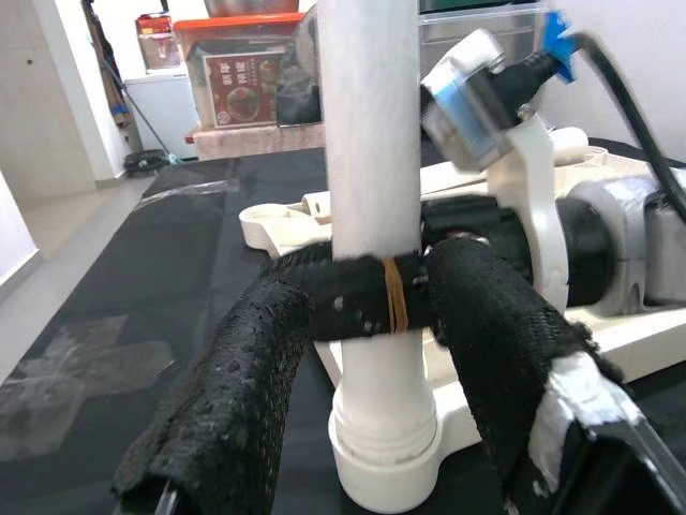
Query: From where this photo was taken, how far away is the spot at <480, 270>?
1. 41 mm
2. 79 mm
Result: 2
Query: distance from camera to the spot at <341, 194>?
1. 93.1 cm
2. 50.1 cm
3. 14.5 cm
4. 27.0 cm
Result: 3
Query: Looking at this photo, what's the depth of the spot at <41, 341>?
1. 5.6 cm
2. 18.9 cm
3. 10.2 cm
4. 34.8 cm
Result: 4
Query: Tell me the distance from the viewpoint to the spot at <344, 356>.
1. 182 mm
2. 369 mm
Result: 1
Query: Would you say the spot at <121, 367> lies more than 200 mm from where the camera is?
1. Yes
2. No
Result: 1
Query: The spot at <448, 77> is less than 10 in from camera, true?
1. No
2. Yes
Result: 2
